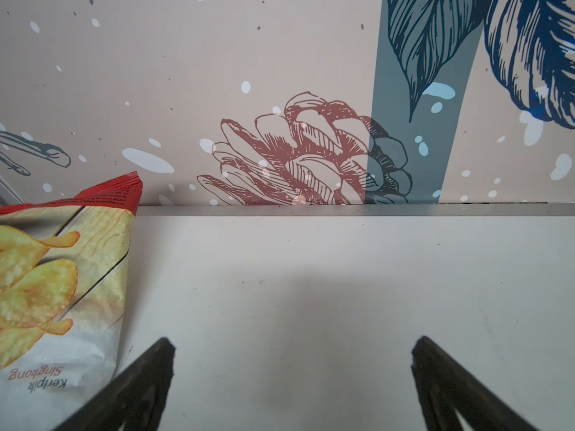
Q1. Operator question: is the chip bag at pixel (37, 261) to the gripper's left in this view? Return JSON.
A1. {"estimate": true}

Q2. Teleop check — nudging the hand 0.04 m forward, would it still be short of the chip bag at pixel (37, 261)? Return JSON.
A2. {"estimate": true}

